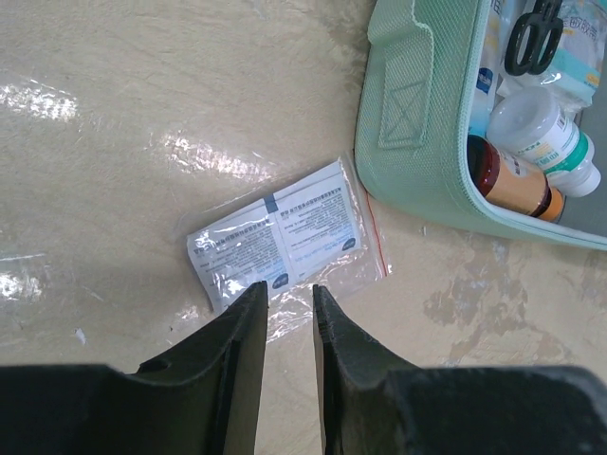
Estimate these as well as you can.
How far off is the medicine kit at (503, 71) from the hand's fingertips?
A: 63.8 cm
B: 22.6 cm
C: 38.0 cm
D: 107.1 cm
B
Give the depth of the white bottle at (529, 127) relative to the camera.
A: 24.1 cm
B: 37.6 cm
A
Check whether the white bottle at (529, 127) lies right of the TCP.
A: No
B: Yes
B
